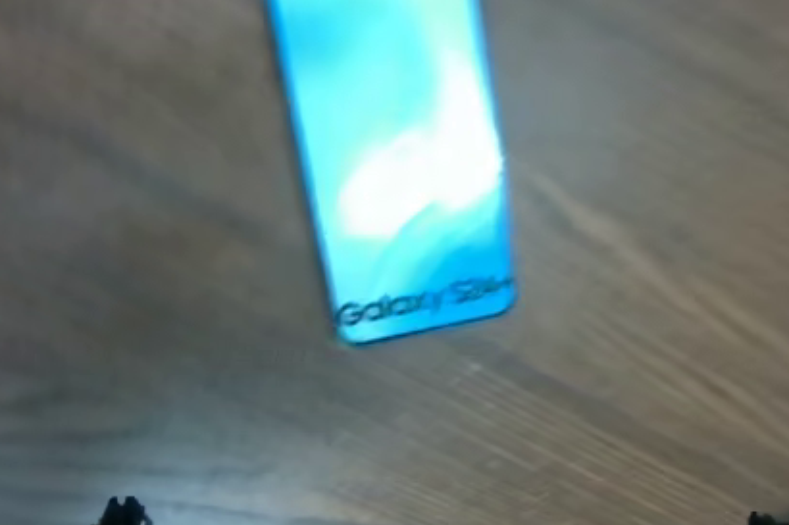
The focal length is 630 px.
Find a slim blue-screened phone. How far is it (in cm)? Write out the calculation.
Location: (381, 52)
Opposite edges: (305, 167), (497, 137)
Size in pixels = √((497 − 305)² + (167 − 137)²) = 194 px
Real size ≈ 7.4 cm
Distance from the camera = focal length × real size ÷ size in pixels = 630 × 7.4 ÷ 194 = 24.0 cm
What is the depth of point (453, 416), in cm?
27.7
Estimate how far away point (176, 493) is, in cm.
25.5
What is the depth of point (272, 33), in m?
0.224
